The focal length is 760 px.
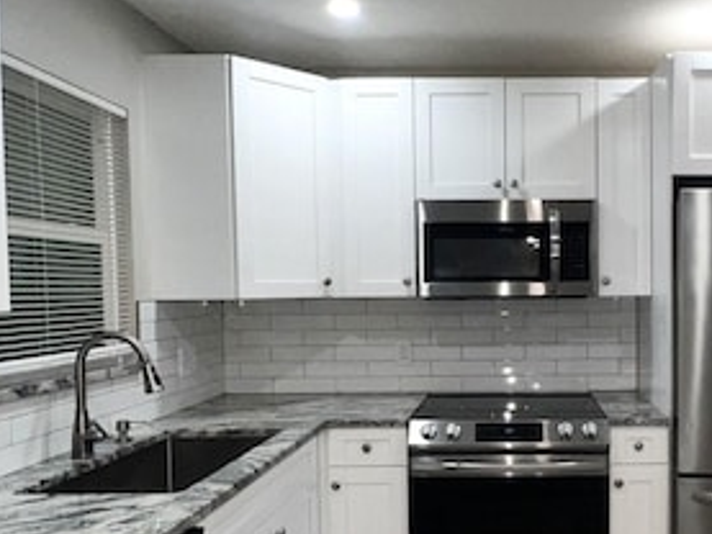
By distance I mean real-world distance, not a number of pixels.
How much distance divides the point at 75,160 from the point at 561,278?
1870 millimetres

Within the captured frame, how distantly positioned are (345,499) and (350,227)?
1177 millimetres

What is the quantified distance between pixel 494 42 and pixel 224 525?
2211 millimetres

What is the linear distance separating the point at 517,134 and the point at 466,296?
0.74 meters

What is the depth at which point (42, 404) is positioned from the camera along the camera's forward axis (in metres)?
2.55

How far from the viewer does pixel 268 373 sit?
12.7ft

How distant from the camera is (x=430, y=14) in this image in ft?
9.66

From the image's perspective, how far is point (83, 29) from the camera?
9.52 feet

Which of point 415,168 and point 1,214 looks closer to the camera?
point 1,214

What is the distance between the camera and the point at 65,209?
9.41ft

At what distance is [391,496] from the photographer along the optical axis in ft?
9.87

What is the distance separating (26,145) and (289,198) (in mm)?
1018

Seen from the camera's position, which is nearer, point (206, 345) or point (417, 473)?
point (417, 473)

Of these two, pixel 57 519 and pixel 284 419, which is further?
pixel 284 419

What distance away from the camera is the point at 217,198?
3.24 meters

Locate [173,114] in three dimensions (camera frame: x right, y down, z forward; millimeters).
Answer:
(-677, -590, 3302)

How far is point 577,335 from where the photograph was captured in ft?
11.6

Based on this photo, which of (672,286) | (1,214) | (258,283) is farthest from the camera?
(258,283)

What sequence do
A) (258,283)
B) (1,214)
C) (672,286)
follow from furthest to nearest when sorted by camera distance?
1. (258,283)
2. (672,286)
3. (1,214)

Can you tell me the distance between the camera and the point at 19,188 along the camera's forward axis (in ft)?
8.60

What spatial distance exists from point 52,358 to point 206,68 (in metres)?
1.28

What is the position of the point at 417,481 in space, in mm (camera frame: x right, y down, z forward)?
(250, 839, 2941)

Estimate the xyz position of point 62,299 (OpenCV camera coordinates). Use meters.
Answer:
(-0.93, 0.12, 2.81)
